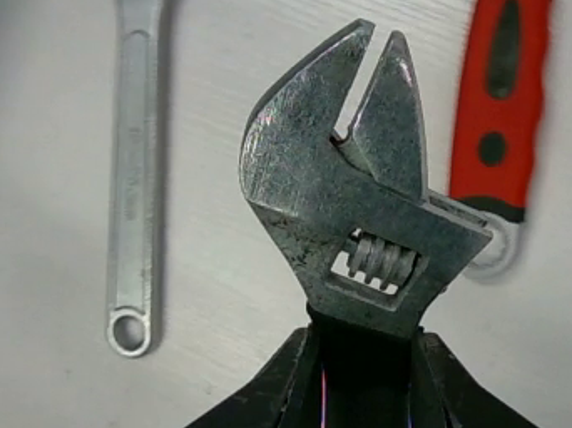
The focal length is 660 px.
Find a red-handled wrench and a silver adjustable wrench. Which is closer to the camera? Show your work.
Red-handled wrench: at (502, 96), depth ≈ 26.4 cm
Silver adjustable wrench: at (373, 244), depth ≈ 12.5 cm
Comparison: 12.5 < 26.4
Answer: silver adjustable wrench
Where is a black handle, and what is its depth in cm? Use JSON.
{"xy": [365, 363], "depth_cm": 13.8}
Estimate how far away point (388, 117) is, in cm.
11.7
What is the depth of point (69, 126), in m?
0.325
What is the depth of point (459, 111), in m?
0.271
